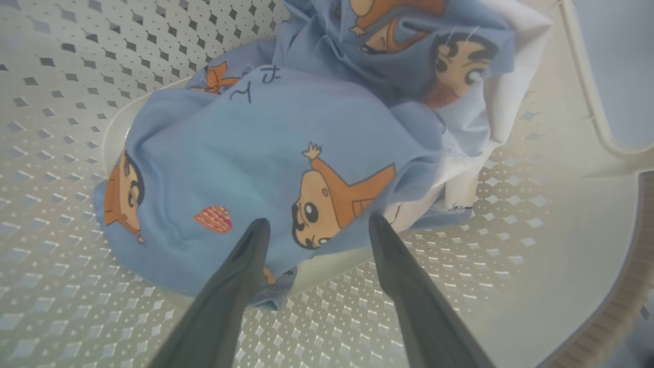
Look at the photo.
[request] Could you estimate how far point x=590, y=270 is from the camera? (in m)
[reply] 0.127 m or so.
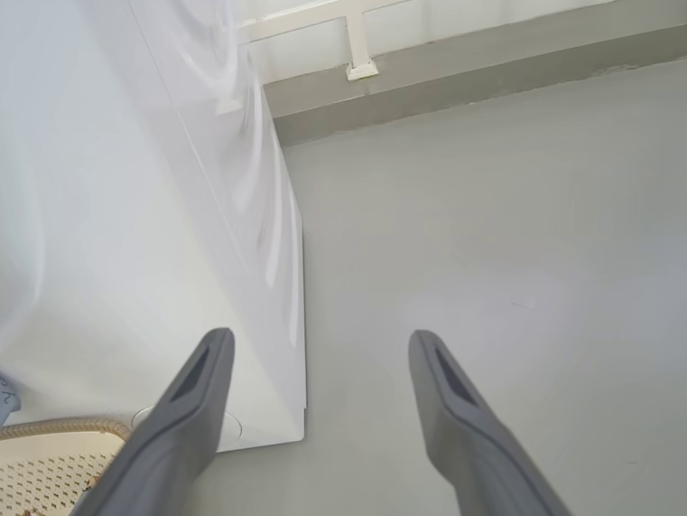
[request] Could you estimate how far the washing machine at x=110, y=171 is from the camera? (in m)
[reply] 0.223 m or so.
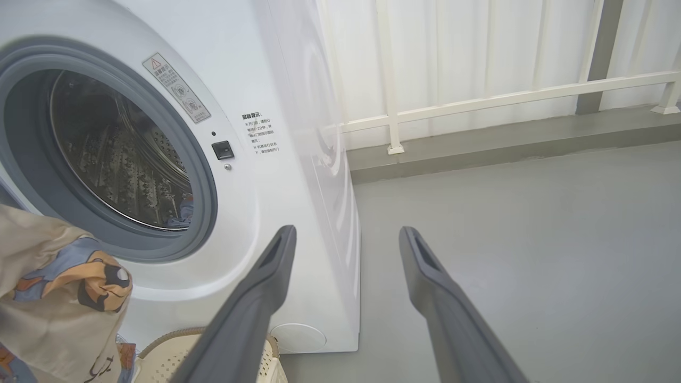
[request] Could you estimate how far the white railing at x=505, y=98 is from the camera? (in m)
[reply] 0.912 m or so.
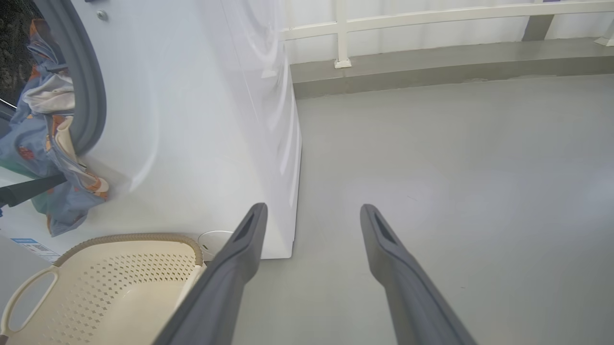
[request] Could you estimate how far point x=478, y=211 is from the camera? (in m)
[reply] 0.463 m or so.
